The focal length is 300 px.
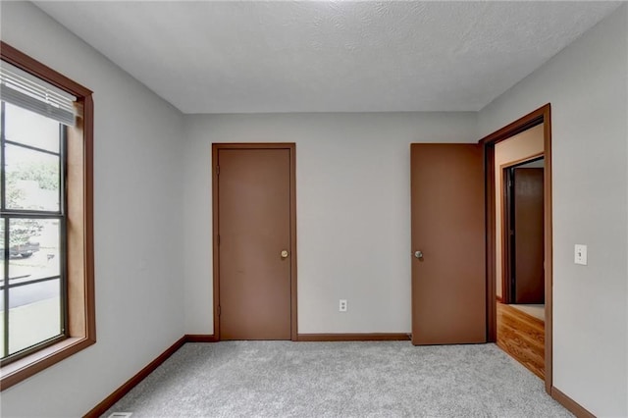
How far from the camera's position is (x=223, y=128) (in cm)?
318

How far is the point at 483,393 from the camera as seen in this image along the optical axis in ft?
7.10

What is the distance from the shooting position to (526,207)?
4.27m

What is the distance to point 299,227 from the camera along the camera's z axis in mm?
3145

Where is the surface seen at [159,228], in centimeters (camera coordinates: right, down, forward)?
(-140, 17, 269)

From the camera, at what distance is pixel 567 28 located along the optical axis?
5.74ft

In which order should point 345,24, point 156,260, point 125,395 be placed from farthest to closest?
point 156,260 > point 125,395 > point 345,24

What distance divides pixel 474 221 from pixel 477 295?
0.75 m

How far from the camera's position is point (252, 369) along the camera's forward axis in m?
2.54

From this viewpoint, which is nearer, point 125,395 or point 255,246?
point 125,395

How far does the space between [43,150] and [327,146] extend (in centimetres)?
226

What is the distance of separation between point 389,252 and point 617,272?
1741mm

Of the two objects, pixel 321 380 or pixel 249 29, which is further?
pixel 321 380

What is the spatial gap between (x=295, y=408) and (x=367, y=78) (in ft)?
8.15

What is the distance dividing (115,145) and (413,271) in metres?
2.81

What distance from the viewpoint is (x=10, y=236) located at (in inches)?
59.5

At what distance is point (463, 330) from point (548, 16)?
2.65m

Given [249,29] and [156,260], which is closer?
[249,29]

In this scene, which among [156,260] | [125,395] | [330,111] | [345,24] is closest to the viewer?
[345,24]

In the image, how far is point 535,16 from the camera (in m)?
1.63

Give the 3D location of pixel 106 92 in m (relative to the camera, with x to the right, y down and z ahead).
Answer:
(-1.44, -0.81, 2.05)

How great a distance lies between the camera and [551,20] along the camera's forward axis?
167 centimetres

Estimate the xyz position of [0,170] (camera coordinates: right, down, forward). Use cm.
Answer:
(-155, -19, 146)
